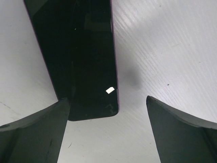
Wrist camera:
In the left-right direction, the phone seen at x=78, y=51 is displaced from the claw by 29 mm to the left.
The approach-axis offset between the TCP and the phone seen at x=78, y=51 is 25 mm.
